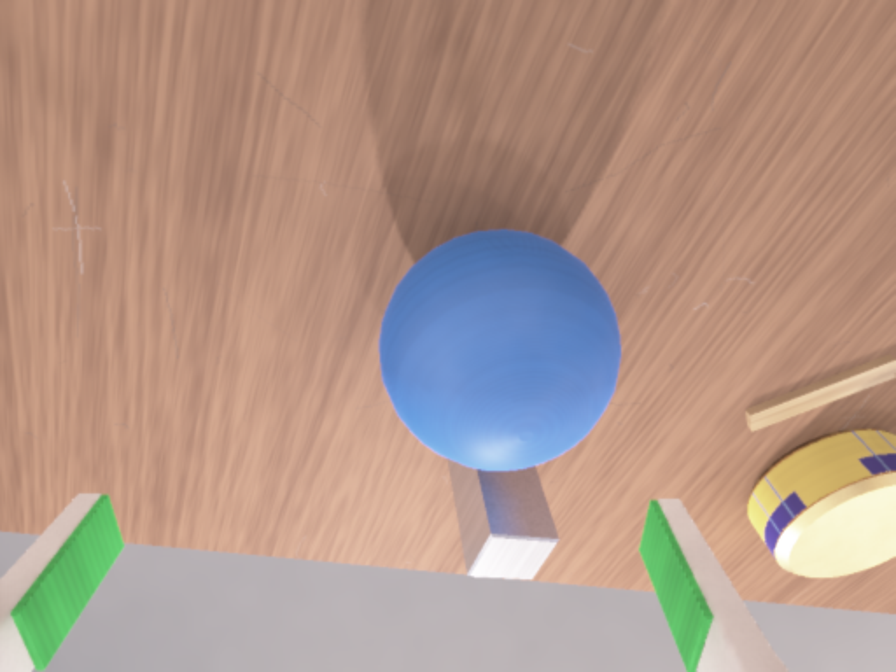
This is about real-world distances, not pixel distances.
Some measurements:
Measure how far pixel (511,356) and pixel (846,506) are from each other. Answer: About 223 mm
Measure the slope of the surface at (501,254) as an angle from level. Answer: About 83°
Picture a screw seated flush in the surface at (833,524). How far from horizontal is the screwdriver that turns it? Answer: About 90°
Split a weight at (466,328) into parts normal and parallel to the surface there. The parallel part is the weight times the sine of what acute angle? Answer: About 51°
